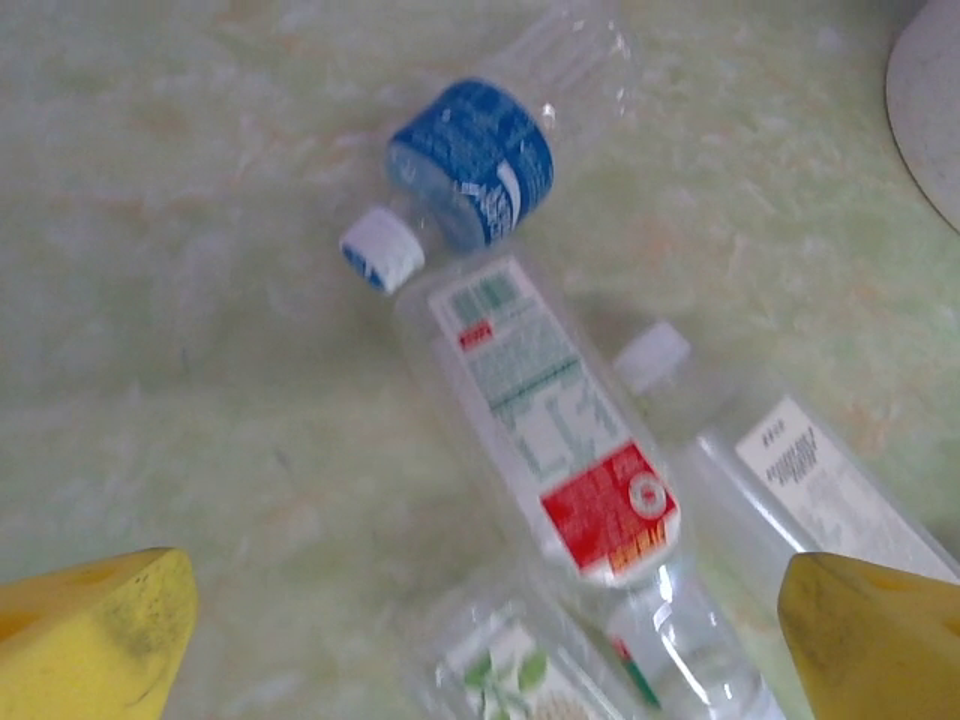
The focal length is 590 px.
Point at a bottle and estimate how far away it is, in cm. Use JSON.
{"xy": [477, 158], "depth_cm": 22.9}
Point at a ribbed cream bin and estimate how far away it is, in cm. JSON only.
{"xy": [924, 59], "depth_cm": 32.4}
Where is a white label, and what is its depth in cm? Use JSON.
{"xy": [812, 476], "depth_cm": 21.4}
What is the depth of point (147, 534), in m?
0.230
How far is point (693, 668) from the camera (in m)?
0.205
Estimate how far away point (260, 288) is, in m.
0.265
